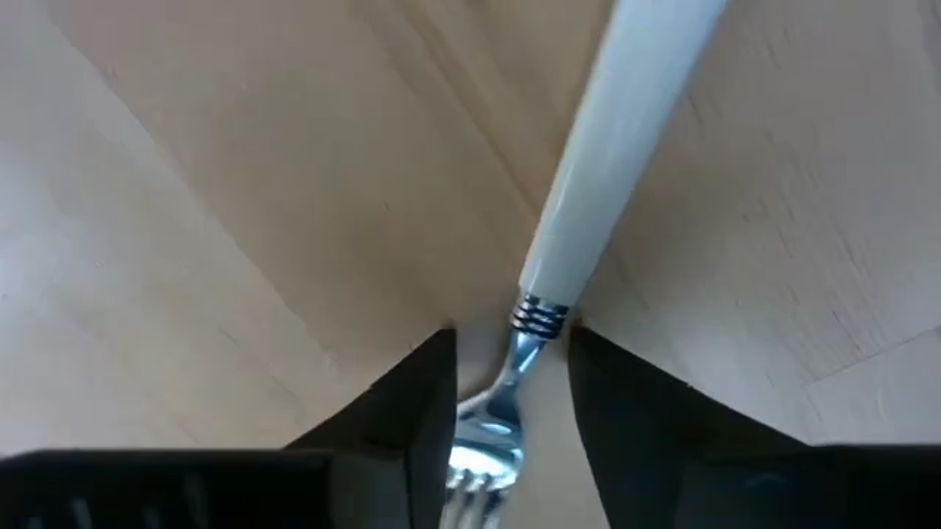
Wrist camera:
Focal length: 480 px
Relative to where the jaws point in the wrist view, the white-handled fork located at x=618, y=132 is 5 cm up.
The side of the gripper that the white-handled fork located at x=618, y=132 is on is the right.
